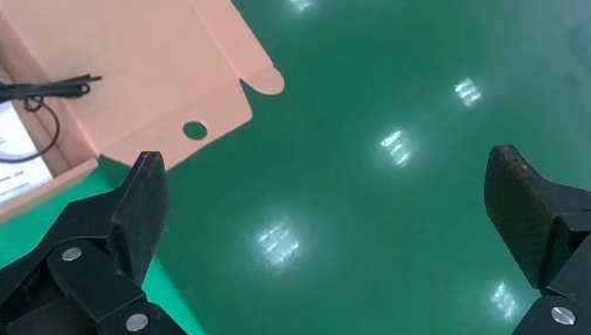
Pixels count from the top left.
Guess how far the spot at pixel 47,265 is from the lens. Give it in inches. Leave out the unit. 4.0
Quick one: depth of the spot at pixel 208,255, in inches? Leave out the unit. 20.0
distance from camera to the spot at pixel 117,319, in inches? Leave out the unit. 3.3
Q: distance between the spot at pixel 208,255 and the spot at pixel 19,233, in inches? Leave out the unit. 6.7
Can you tell how far the spot at pixel 19,233 is from the camera, in inches? Leave out the unit. 16.2
which of the spot at pixel 128,305 and the spot at pixel 210,322 does the camera see from farther away spot at pixel 210,322
Distance, the spot at pixel 128,305 to the spot at pixel 47,265, in inches? Leave out the unit. 1.0
